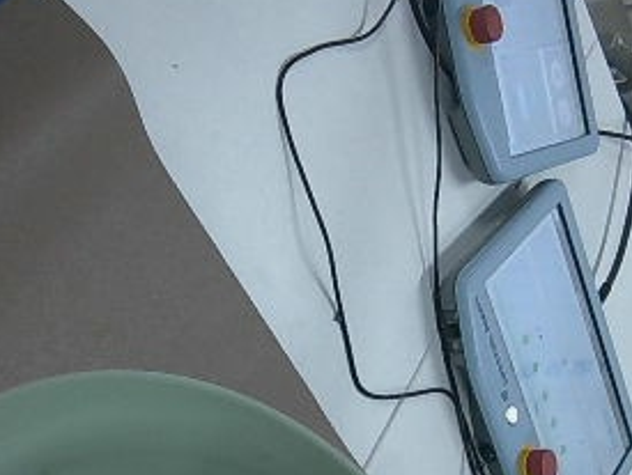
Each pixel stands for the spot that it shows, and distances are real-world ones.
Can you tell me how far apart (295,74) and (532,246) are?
286 millimetres

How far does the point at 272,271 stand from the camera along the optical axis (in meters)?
0.676

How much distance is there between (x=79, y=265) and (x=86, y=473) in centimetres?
19.7

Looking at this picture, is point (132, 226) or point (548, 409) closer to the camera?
point (132, 226)

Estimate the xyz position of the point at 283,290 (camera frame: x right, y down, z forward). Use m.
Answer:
(-0.021, 0.034, 0.684)

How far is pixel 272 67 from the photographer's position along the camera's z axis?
699 millimetres

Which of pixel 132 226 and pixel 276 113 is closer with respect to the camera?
pixel 132 226

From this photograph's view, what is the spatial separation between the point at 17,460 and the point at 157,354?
21.5cm

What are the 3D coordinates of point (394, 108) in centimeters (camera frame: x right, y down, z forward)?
(5.8, -9.5, 80.4)

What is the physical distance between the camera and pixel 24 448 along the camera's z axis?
0.782 ft

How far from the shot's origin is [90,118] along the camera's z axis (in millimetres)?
441

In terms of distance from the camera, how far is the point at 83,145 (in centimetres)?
43.7

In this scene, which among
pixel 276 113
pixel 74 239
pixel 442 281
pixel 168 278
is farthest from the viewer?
pixel 442 281

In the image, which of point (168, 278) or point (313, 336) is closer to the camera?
point (168, 278)

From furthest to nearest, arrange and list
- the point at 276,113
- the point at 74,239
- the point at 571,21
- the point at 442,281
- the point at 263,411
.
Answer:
the point at 571,21 → the point at 442,281 → the point at 276,113 → the point at 74,239 → the point at 263,411

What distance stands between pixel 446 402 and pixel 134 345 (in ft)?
1.375

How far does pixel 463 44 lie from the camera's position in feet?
2.717

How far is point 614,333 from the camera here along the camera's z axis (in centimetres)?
105.3

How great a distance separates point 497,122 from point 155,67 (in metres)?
0.333

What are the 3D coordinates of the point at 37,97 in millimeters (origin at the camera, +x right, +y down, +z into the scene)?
(-107, -54, 423)

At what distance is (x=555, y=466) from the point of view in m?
0.840

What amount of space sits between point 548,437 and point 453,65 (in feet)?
1.032

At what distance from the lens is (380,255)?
0.768 m
